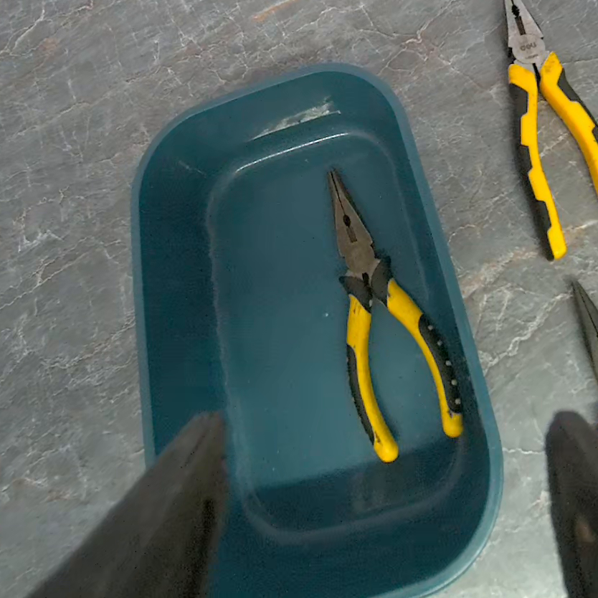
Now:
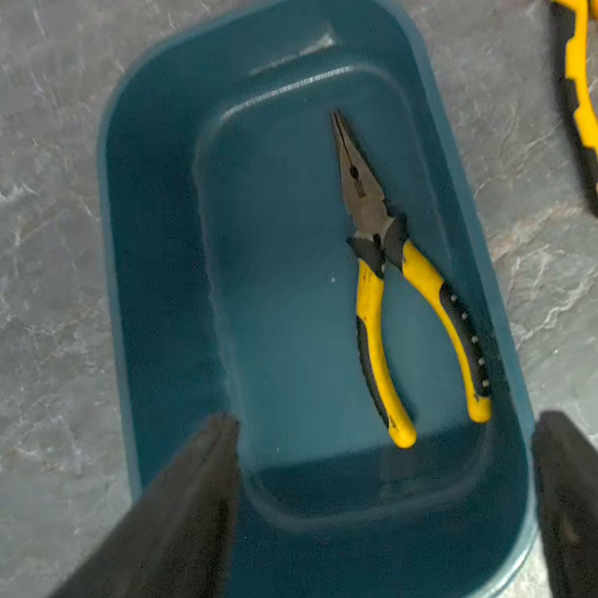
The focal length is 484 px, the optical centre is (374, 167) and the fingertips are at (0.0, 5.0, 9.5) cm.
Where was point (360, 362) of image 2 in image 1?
[349, 386]
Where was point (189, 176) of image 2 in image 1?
[203, 223]
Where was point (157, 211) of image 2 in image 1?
[175, 251]
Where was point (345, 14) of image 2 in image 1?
[342, 90]
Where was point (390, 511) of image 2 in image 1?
[373, 522]
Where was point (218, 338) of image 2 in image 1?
[222, 368]
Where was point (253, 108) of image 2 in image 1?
[260, 166]
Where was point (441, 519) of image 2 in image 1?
[416, 528]
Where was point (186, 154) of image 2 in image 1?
[201, 204]
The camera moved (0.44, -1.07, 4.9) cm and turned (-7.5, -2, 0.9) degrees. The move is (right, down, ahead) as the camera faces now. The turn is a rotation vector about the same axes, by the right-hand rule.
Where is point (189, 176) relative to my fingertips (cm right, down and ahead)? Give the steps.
Match in image 1: (203, 223)
Lens distortion: small
Corrected for the turn = (203, 223) rotated by (7.5, 2, -0.9) degrees = (223, 162)
Disparity in x = 223 − 189 = 34 px
Pixels from centre = 223 − 374 = -151 px
Depth = (focal length × move right − pixels from centre × move ahead) / disparity = (484 × 0.44 − (-151) × 4.9) / 34 = (212.96 − (-739.9)) / 34 = 952.86 / 34 = 28.0 cm
Right of the camera = (x − centre x) × depth / focal length = (189 − 374) × 28.0 / 484 = -10.7 cm
Down from the camera = (y − centre y) × depth / focal length = (176 − 167) × 28.0 / 484 = 0.5 cm
From the fingertips = (right, down, depth) − fingertips = (-10.7, 0.5, 28.0) − (0.0, 5.0, 9.5) = (-10.7, -4.5, 18.5) cm
Between the fingers? no
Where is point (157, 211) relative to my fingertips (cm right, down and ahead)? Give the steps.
Match in image 1: (175, 251)
Lens distortion: small
Corrected for the turn = (175, 251) rotated by (7.5, 2, -0.9) degrees = (198, 189)
Disparity in x = 198 − 157 = 41 px
Pixels from centre = 198 − 374 = -176 px
Depth = (focal length × move right − pixels from centre × move ahead) / disparity = (484 × 0.44 − (-176) × 4.9) / 41 = (212.96 − (-862.4)) / 41 = 1075.36 / 41 = 26.2 cm
Right of the camera ≈ -11.8 cm
Down from the camera ≈ 2.2 cm
From the fingertips = (right, down, depth) − fingertips = (-11.8, 2.2, 26.2) − (0.0, 5.0, 9.5) = (-11.8, -2.8, 16.7) cm
Between the fingers? no
